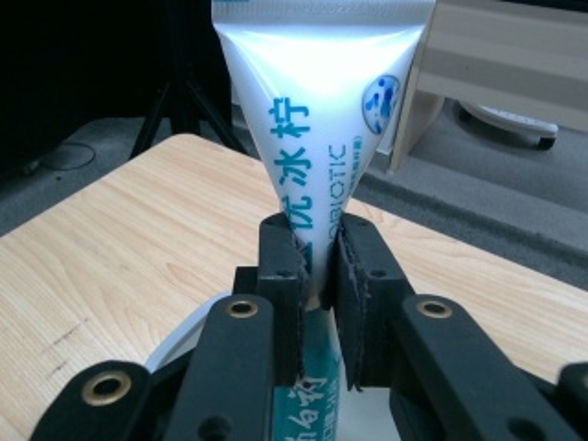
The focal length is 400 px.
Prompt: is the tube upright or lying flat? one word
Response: Upright

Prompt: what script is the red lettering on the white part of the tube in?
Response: The lettering there is teal, not red, and it's Chinese characters plus some Latin letters.

Prompt: Checking: how far is the white toothpaste tube near column 322, row 118 from my camera right now in metres?
Response: 0.080 meters.

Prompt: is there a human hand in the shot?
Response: No, no hand visible

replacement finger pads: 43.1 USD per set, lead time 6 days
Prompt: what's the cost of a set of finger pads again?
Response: A set of finger pads costs 43.1 USD.

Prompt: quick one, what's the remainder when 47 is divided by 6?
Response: It's 5

